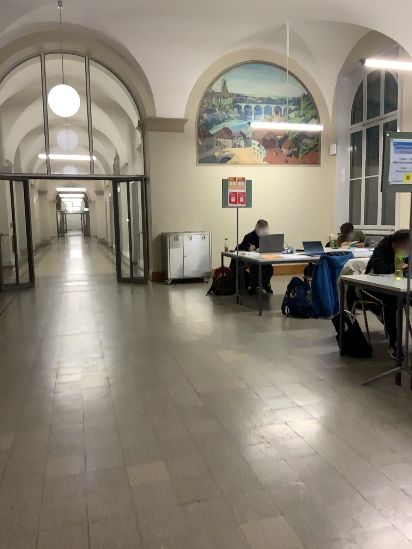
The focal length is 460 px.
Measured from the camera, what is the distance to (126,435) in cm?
266

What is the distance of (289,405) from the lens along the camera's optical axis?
305 cm

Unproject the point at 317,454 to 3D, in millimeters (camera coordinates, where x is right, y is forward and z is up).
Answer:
(593, 2412, -981)

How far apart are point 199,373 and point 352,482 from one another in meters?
1.72

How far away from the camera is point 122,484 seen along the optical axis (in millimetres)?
2176

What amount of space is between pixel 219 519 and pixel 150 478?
449 millimetres

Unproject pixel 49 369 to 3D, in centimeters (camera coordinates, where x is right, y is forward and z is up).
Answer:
(-132, 389, -85)

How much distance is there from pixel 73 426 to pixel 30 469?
469mm

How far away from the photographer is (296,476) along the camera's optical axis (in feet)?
7.28

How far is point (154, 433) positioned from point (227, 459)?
508 millimetres

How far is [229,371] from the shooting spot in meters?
3.74

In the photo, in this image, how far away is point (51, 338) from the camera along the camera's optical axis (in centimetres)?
479

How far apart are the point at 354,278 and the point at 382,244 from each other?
0.58m

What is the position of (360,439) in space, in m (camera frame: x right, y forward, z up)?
(0.87, 2.57, -0.96)

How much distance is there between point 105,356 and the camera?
4188 mm

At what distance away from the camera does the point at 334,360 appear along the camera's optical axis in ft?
12.9

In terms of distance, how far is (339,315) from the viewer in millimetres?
4188
